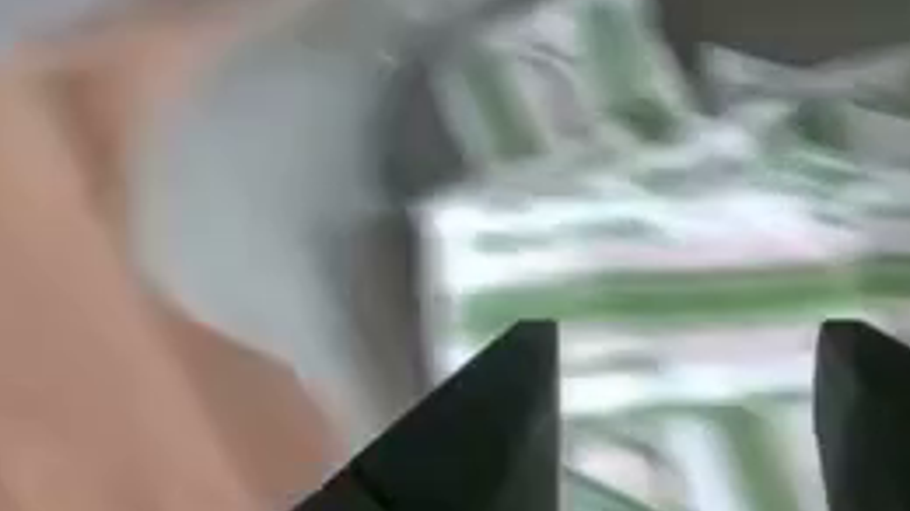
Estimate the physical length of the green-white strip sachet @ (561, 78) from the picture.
I'd put the green-white strip sachet @ (561, 78) at 3.5 cm.
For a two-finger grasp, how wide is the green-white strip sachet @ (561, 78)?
2.2 cm
